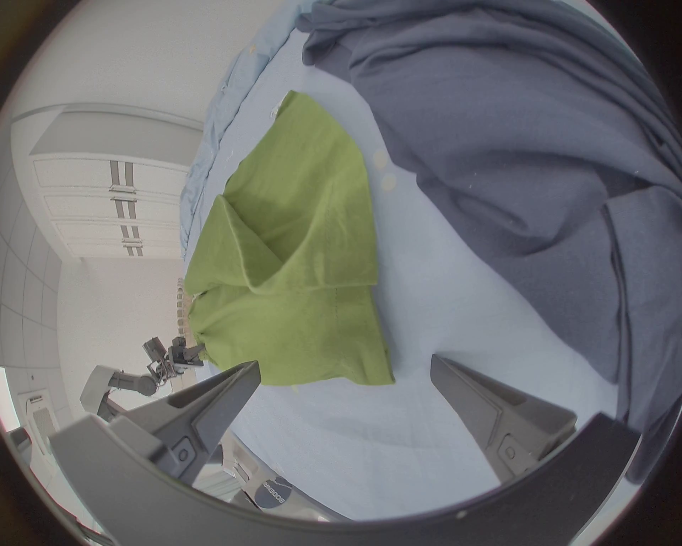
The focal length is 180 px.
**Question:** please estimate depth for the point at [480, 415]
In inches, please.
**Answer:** Approx. 2 inches.

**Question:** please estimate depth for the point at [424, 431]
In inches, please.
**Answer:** Approx. 3 inches.

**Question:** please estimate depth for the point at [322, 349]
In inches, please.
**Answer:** Approx. 5 inches.

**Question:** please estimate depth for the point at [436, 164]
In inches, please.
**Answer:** Approx. 3 inches.

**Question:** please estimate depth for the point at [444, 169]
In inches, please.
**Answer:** Approx. 3 inches.

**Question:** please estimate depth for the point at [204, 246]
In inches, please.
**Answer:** Approx. 9 inches.

